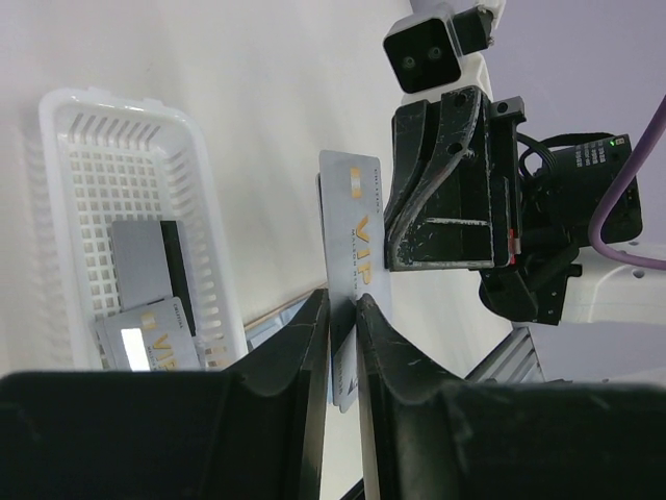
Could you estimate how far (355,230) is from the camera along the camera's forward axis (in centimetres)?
15.0

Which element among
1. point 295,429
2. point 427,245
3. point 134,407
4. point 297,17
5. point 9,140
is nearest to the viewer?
point 134,407

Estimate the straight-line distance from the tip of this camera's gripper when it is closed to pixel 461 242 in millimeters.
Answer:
103

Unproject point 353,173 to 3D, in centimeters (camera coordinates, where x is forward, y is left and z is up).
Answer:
(14.9, -0.5, 2.8)

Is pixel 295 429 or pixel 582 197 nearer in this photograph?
pixel 295 429

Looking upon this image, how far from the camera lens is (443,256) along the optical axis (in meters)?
0.21

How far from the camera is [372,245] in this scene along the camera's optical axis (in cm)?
16.2

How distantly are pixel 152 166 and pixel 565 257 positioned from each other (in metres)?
0.32

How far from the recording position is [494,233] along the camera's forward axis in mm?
223

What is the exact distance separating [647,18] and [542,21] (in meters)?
0.15

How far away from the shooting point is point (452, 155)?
0.21 metres

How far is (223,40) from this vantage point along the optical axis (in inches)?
15.89

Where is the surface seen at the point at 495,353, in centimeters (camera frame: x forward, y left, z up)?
(68.1, -26.5, -17.3)

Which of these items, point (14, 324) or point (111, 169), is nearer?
point (14, 324)

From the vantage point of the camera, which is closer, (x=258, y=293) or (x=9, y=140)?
(x=9, y=140)

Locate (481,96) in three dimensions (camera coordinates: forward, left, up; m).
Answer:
(0.224, -0.079, 0.085)

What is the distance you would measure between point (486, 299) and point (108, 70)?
13.82 inches

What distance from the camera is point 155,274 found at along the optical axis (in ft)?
0.96

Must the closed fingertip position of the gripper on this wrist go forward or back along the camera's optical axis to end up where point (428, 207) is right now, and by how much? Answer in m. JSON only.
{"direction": "forward", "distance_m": 0.051}

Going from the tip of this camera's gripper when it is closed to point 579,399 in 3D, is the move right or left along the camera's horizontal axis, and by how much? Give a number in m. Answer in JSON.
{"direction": "right", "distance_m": 0.018}

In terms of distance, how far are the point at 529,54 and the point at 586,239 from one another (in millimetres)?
562

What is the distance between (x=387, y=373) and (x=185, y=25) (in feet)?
1.33

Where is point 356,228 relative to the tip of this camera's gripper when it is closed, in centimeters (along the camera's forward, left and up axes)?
(0.2, -0.6, 2.7)

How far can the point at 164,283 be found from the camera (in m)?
0.30

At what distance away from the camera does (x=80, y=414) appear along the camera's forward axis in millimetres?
32

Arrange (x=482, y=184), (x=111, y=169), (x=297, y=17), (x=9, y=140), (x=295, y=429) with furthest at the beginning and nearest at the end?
1. (x=297, y=17)
2. (x=111, y=169)
3. (x=9, y=140)
4. (x=482, y=184)
5. (x=295, y=429)

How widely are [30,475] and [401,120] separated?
0.24 m
